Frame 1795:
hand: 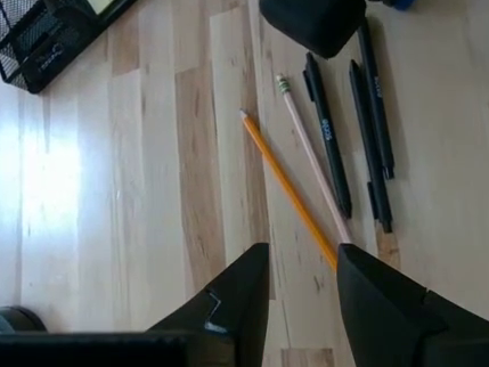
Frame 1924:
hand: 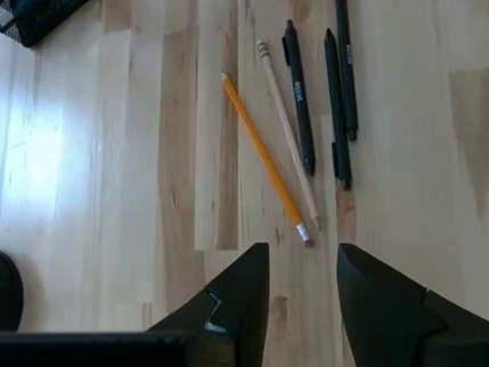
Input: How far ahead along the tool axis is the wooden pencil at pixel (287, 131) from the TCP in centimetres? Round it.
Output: 23 cm.
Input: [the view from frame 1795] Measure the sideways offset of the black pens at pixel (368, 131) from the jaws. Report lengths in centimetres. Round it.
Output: 6 cm right.
